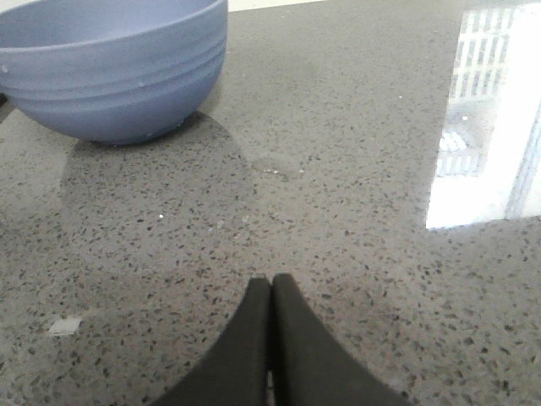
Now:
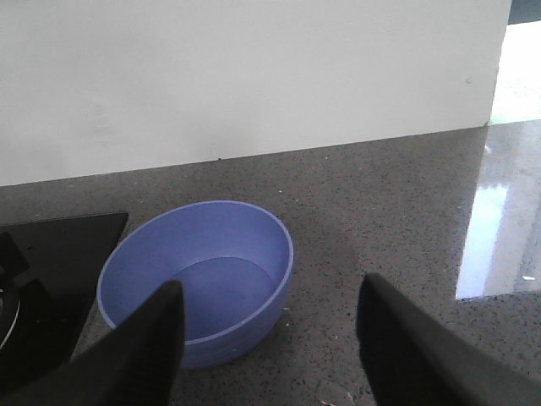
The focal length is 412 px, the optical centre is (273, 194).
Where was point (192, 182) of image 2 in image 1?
hidden
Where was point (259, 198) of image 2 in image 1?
hidden
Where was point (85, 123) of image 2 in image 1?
out of view
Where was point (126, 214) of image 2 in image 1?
hidden
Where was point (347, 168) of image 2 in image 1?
[311, 15]
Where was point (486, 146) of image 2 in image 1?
out of view
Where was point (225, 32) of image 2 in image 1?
out of view
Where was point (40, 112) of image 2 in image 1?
out of view
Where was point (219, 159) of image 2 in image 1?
hidden
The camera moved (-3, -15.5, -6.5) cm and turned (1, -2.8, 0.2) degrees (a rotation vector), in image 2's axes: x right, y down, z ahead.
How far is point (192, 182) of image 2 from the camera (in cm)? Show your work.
Same point in image 1: hidden, so can't triangulate
Depth by eye ≈ 53.9 cm
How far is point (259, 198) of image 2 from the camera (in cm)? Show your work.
Same point in image 1: hidden, so can't triangulate
Depth by eye ≈ 49.4 cm
